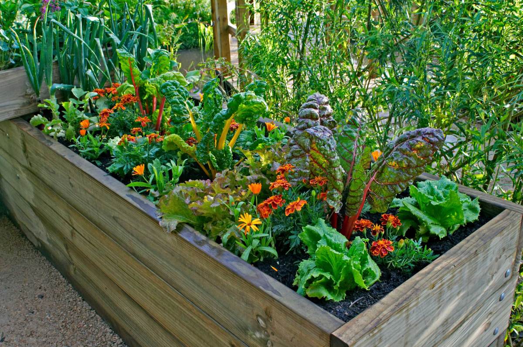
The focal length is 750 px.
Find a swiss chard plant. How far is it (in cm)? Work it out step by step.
Position in the image: (356, 159)
Opposite edges: (288, 143), (420, 173)
Apparent size = sqrt((420 - 288)**2 + (173 - 143)**2) = 135 px
True size ~ 40.4 cm
Depth = focal length * true size / apparent size = 750 * 40.4 / 135 = 224.4 cm
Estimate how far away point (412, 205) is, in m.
2.380
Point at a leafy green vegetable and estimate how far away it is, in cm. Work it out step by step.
Position in the image: (435, 208)
Opposite edges: (397, 213), (479, 204)
Apparent size = sqrt((479 - 397)**2 + (213 - 204)**2) = 82 px
True size ~ 25.5 cm
Depth = focal length * true size / apparent size = 750 * 25.5 / 82 = 233.2 cm
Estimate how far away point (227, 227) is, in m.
2.327
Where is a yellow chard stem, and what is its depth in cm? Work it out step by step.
Position in the image: (224, 133)
Opposite edges: (219, 149), (232, 115)
Apparent size = sqrt((232 - 219)**2 + (149 - 115)**2) = 36 px
True size ~ 13.3 cm
Depth = focal length * true size / apparent size = 750 * 13.3 / 36 = 277.1 cm
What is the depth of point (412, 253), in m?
2.178
